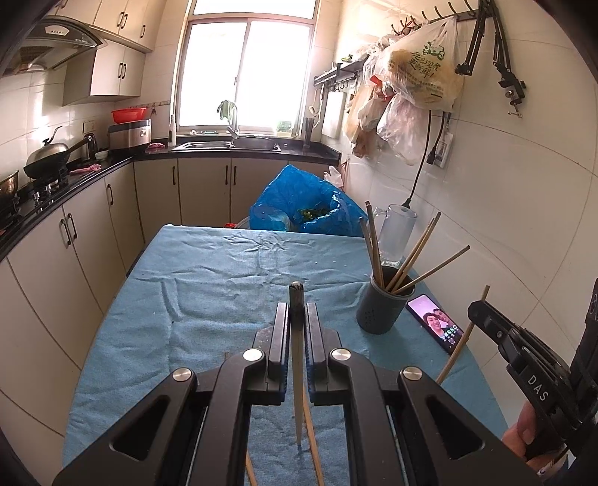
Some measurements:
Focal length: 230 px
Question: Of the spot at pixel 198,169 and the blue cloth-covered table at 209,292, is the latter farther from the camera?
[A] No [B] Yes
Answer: A

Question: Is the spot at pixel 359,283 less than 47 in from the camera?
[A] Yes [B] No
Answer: A

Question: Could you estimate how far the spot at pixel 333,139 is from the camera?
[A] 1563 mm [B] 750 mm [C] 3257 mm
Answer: A

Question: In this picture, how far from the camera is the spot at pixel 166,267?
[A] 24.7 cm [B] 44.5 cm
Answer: B

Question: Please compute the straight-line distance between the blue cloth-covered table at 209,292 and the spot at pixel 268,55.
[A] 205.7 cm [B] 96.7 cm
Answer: A

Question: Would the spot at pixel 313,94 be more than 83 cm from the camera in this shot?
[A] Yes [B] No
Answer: A

